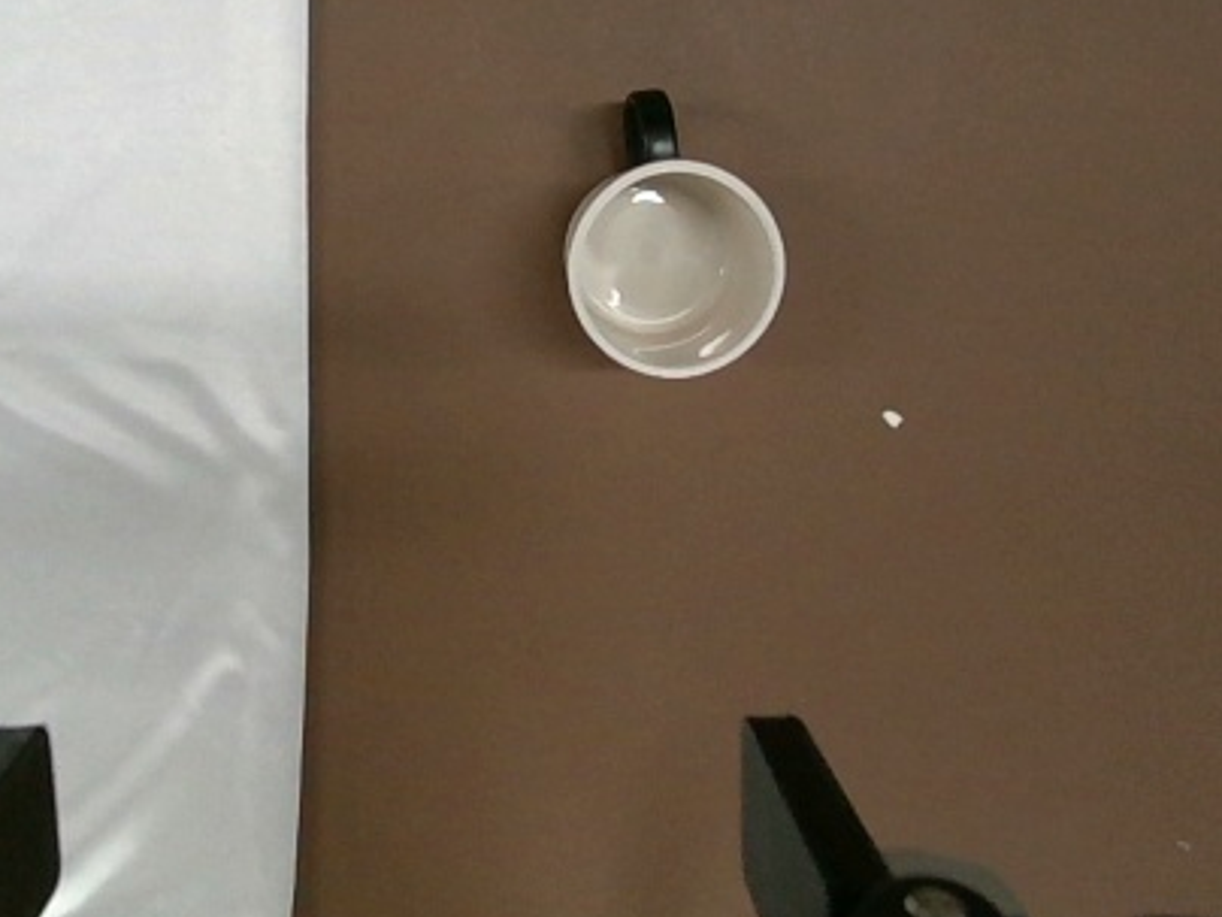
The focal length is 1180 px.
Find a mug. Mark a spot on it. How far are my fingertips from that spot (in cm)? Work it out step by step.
Where the fingertips would meet: pixel (402, 740), depth ~ 16.4 cm
Mug: pixel (676, 261), depth ~ 59.0 cm
Ahead = object depth - fingertip depth = 59.0 - 16.4 = 42.6 cm
Right of the fingertips ~ 11.0 cm
Down from the fingertips ~ -8.6 cm
Total distance = sqrt(ahead**2 + right**2 + down**2) = sqrt(42.6**2 + 11.0**2 + (-8.6)**2) = 44.8 cm
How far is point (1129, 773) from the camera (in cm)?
63.1
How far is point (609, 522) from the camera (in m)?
0.614
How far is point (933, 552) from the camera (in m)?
0.614
